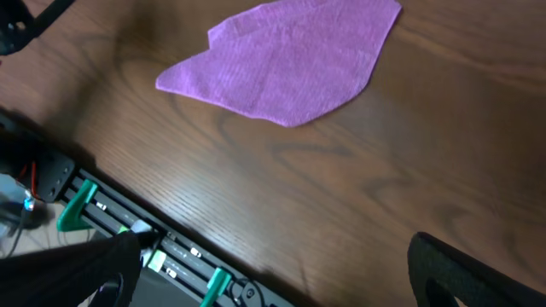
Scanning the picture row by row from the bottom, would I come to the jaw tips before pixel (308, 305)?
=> No.
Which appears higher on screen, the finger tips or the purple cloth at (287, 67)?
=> The purple cloth at (287, 67) is higher in the camera image.
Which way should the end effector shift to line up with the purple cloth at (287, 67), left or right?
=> Right, that's it.
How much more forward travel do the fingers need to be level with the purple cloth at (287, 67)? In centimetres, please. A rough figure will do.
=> I'd say 35 cm.
